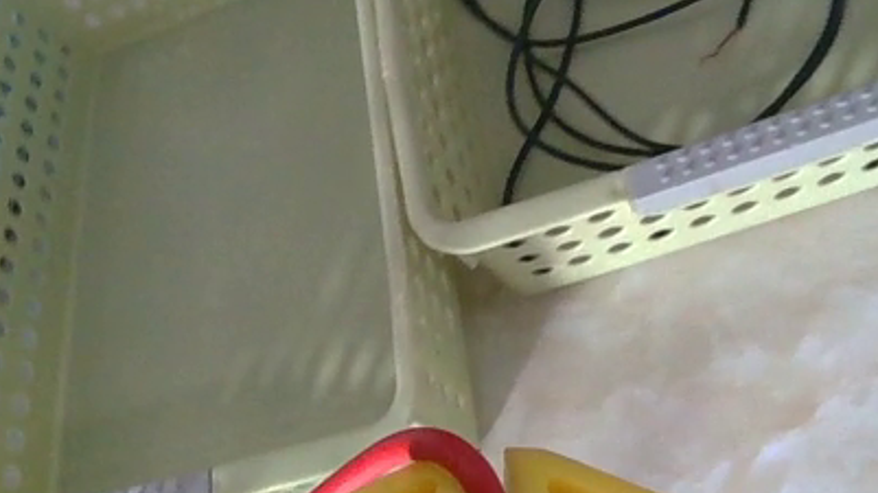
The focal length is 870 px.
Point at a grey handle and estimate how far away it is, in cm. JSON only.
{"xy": [765, 150], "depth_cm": 23.4}
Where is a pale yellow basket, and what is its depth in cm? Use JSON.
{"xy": [169, 299], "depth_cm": 38.3}
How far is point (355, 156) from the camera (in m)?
0.38
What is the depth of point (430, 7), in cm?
35.9
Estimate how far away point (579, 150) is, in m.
0.35
